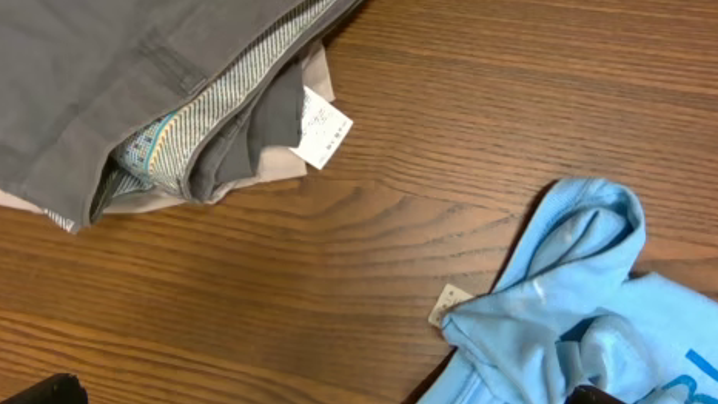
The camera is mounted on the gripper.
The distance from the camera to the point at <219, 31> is 9.6 in.
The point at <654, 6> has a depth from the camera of 12.6 in.
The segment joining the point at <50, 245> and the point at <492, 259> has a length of 11.3 in.
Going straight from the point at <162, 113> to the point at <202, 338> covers 5.9 in.
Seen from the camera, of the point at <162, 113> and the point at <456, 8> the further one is the point at <456, 8>.
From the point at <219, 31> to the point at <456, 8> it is 6.2 in.
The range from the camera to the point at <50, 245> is 12.5 in.
